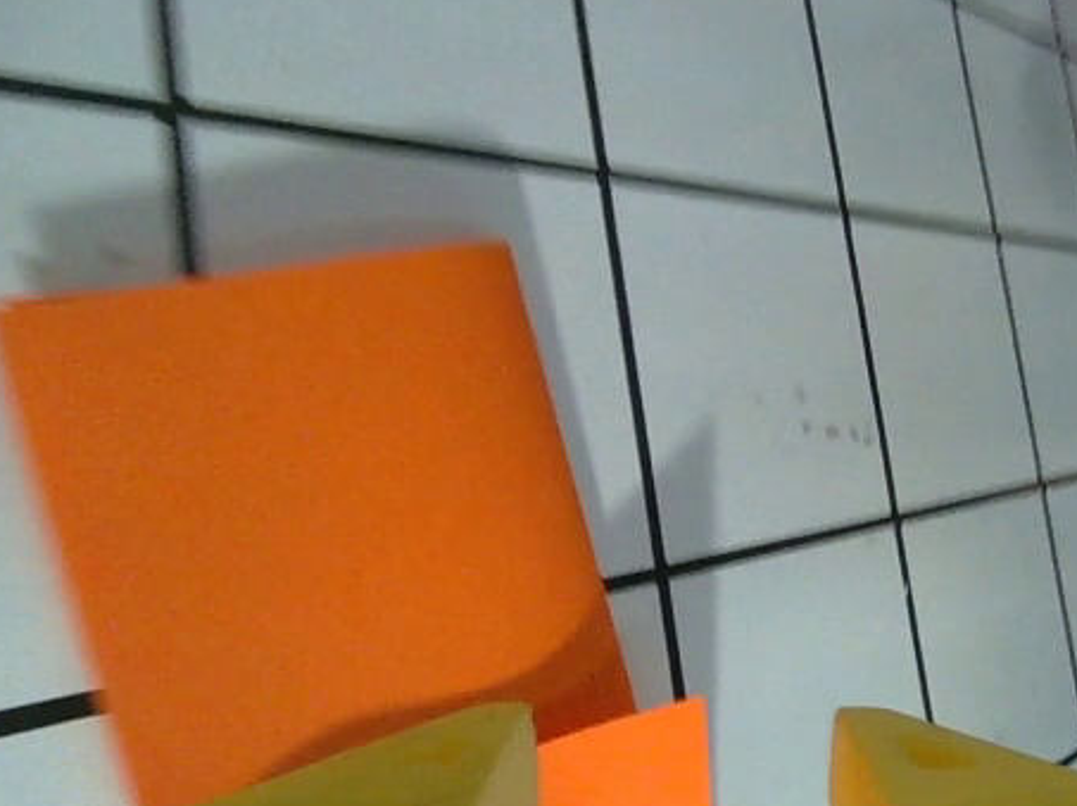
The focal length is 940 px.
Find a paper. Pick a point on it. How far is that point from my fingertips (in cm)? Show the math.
Where the fingertips would meet: at (680, 752), depth ≈ 9.4 cm
Paper: at (288, 524), depth ≈ 16.7 cm
Forward = object depth - fingertip depth = 16.7 - 9.4 = 7.3 cm
Right of the fingertips ≈ -6.8 cm
Down from the fingertips ≈ -1.4 cm
Total distance = sqrt(forward^2 + right^2 + down^2) = sqrt(7.3^2 + (-6.8)^2 + (-1.4)^2) = 10.1 cm
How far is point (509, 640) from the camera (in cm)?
19.2
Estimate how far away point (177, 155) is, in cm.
16.8
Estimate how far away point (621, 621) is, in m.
0.217
